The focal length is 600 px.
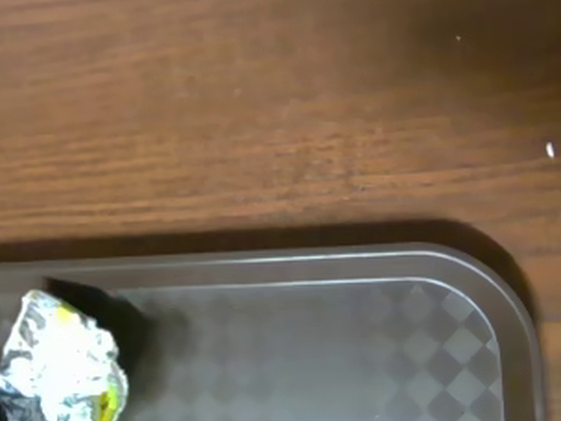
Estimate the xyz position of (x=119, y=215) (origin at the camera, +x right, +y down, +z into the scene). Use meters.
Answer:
(-0.080, 0.002, 0.299)

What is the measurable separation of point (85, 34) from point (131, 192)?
8.9 centimetres

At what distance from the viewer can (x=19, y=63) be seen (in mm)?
323

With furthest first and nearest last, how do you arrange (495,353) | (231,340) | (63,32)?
(63,32) > (231,340) > (495,353)

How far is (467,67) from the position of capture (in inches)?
10.50

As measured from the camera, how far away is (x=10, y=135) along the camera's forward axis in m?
0.32

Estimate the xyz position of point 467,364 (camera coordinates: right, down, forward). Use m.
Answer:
(0.079, 0.065, 0.250)

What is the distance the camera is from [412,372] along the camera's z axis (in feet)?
0.84

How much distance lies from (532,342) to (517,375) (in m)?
0.01

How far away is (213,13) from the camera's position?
29.9 centimetres

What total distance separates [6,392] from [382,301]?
168mm

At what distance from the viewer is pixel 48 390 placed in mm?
258

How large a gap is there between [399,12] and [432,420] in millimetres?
183

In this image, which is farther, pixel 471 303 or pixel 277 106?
pixel 277 106

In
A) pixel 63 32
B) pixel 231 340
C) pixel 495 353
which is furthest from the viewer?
pixel 63 32

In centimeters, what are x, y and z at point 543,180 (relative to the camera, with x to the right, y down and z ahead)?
(11.2, -1.3, 25.4)

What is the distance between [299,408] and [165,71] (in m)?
0.17

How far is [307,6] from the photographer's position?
288mm

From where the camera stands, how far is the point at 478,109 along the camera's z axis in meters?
0.26

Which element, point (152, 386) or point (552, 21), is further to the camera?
point (152, 386)

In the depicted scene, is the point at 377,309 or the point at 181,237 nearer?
the point at 377,309

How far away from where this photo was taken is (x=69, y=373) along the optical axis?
26.0 centimetres

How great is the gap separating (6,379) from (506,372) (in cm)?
21.4
